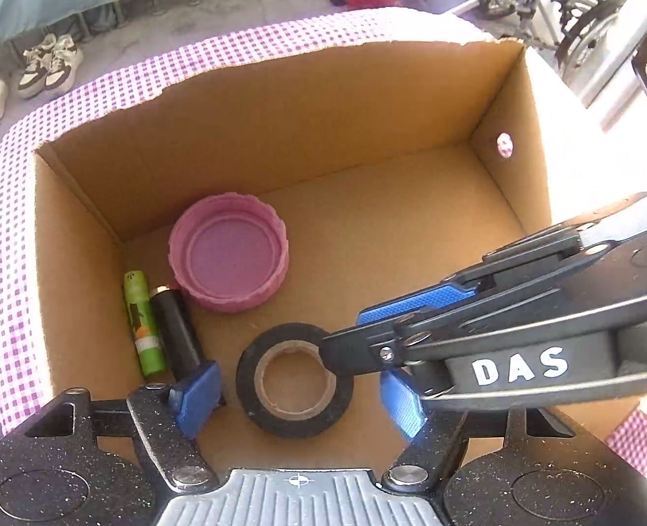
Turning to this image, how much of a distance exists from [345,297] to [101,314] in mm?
138

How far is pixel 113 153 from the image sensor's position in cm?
15.5

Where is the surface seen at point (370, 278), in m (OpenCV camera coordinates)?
(0.029, 0.009, 0.226)

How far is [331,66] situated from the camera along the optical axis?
6.78 inches

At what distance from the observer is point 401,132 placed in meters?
0.242

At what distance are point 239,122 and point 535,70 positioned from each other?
197 millimetres

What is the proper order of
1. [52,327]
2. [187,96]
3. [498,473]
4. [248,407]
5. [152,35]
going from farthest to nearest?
[152,35]
[248,407]
[187,96]
[52,327]
[498,473]

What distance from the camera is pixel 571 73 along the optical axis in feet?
2.878

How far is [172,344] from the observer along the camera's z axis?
18.9 cm

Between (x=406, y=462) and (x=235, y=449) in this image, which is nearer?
(x=406, y=462)

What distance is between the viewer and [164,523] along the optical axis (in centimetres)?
4.5

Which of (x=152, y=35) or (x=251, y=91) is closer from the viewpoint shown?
(x=251, y=91)

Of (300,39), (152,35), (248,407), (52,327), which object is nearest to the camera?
(52,327)

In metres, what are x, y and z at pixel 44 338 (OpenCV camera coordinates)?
(-0.098, 0.025, 0.101)

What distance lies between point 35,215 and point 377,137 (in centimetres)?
20.5

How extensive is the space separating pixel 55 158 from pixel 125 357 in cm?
11.0

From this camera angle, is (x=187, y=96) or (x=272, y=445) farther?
(x=272, y=445)

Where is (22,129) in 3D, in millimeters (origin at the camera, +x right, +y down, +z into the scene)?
(-291, -138, 253)

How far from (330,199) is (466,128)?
12.9 cm

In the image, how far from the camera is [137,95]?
27.4 cm

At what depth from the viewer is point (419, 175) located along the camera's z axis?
0.862 ft

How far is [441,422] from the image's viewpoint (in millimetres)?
80

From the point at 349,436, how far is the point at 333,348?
9.1cm
